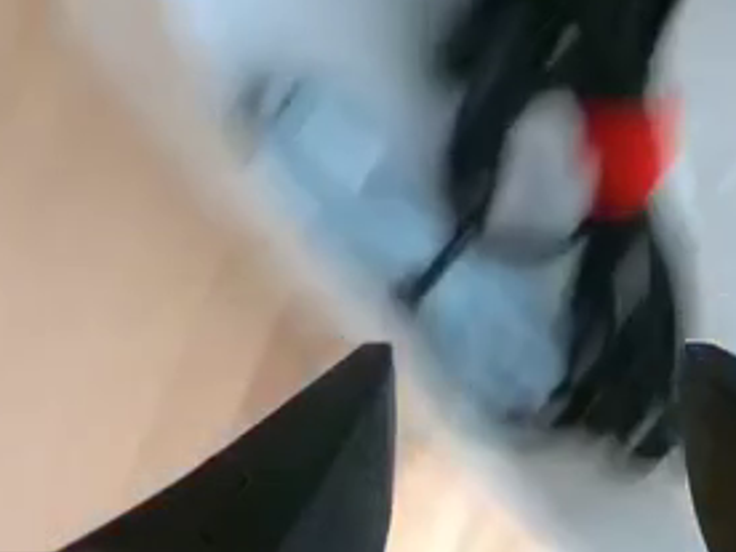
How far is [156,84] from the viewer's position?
0.17 m

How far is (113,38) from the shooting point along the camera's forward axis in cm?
16.8

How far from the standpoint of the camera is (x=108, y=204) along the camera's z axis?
0.17 metres

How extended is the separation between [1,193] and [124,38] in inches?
1.44

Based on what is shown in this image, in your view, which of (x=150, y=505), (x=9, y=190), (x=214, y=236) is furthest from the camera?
(x=214, y=236)

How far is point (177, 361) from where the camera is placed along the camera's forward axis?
0.19m

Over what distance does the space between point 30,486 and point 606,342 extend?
0.12 metres

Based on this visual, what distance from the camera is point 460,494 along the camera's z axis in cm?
25.4

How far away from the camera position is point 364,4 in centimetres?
19.3

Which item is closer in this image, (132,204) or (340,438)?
(340,438)

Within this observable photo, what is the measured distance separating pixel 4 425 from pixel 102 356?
22 millimetres

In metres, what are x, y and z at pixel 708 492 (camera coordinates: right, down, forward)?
(0.038, 0.024, 0.094)

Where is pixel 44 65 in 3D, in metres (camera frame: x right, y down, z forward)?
(-0.058, -0.039, 0.163)

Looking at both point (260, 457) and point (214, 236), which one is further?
point (214, 236)

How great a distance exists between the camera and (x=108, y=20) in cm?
16.7

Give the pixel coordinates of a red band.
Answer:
(606, 142)

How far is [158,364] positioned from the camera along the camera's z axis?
19.0cm

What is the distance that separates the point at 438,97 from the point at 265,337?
0.07m
